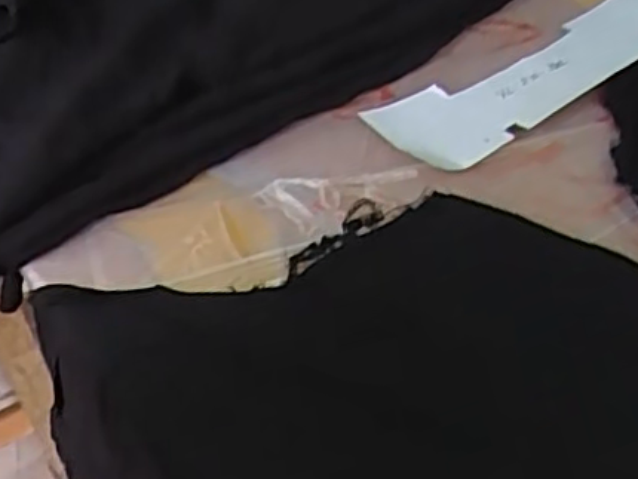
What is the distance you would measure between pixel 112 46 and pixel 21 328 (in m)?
0.417

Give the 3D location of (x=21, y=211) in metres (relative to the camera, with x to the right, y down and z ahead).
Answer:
(-0.156, -0.015, 0.458)

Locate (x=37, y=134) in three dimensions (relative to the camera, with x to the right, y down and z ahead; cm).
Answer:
(-15.4, -5.8, 47.7)

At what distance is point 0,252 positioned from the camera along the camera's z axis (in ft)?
1.492

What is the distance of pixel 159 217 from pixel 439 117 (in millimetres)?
176

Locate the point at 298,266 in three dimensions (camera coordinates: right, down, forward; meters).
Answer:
(-0.010, 0.014, 0.440)

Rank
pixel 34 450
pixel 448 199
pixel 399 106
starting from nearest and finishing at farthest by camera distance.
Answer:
pixel 448 199 → pixel 399 106 → pixel 34 450

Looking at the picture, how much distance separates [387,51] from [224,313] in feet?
0.743

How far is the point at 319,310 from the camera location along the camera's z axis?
416 millimetres

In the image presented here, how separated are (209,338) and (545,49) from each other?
0.998 ft

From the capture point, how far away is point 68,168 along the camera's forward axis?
0.464m

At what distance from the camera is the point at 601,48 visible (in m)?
0.539

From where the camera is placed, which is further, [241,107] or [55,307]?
[241,107]

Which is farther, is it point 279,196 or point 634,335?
point 279,196

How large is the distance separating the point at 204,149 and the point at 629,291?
24.6 centimetres

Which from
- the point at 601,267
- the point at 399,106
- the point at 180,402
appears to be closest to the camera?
the point at 180,402

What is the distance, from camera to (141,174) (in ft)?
1.576

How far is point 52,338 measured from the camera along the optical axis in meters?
0.449

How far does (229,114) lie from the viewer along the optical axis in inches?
20.17

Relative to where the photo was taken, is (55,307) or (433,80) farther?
(433,80)

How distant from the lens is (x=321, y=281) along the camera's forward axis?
433 mm

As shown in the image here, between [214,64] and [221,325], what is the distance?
190 millimetres

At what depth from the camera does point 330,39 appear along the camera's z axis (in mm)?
537
